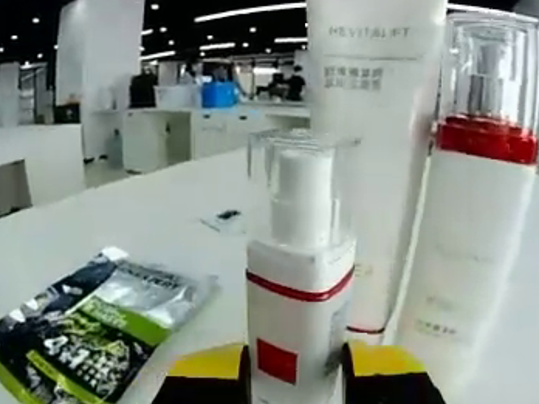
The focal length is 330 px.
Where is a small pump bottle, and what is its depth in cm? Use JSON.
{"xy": [301, 240], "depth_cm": 8.5}
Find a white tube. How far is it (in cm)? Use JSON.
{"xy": [377, 23], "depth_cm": 10.6}
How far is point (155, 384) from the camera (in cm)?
13.4
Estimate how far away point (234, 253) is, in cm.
27.6
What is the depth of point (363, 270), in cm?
12.8
